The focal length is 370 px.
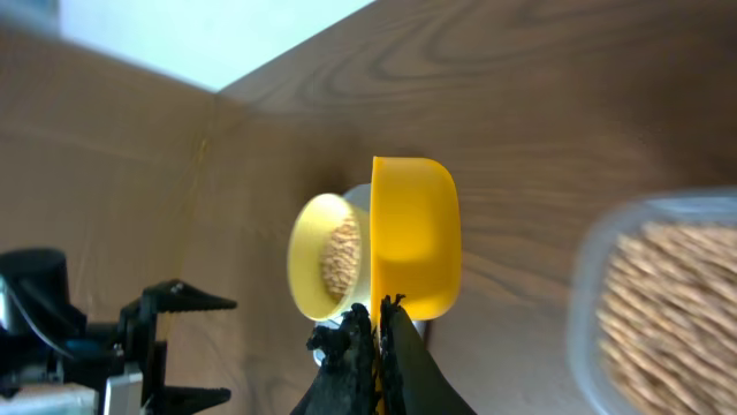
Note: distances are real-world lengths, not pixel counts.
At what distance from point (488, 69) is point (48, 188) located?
958mm

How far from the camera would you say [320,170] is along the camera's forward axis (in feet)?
1.777

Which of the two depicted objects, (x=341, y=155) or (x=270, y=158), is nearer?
(x=341, y=155)

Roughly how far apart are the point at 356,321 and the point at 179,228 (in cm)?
102.8

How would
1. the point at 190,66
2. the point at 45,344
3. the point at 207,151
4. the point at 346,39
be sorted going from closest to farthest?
the point at 45,344, the point at 346,39, the point at 190,66, the point at 207,151

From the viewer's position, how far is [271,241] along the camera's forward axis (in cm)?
62.3

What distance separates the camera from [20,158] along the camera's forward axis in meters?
0.796

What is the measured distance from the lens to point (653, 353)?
174 mm

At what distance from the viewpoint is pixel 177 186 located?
3.238 ft

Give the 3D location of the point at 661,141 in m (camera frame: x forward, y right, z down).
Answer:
(0.234, 0.188, -0.041)

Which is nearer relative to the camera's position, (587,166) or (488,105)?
(587,166)

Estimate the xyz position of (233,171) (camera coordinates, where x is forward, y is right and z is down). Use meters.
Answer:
(0.818, -0.289, -0.075)

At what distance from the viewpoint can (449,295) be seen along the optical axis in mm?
115

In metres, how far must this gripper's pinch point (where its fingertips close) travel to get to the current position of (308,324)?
0.425

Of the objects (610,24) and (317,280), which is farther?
(317,280)

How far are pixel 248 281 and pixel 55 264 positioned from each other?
0.345 metres

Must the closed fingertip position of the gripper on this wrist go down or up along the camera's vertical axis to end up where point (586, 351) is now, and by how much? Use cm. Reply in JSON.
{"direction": "down", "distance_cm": 3.8}

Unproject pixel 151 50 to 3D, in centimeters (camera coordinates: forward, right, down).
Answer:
(83.2, -48.0, -34.9)

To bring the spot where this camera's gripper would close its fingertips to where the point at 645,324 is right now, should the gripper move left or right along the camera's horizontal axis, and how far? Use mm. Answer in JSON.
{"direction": "right", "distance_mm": 135}

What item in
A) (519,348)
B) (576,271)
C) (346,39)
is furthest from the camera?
(346,39)

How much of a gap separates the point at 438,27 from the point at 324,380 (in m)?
0.420

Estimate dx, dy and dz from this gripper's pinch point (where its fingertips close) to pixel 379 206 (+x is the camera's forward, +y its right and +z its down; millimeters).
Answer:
(21, 5, -34)

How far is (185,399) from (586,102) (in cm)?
46.3

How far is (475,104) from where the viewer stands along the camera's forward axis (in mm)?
351

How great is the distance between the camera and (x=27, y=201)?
0.807m

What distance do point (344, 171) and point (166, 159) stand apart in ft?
2.254

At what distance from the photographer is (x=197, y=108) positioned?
100.9 centimetres
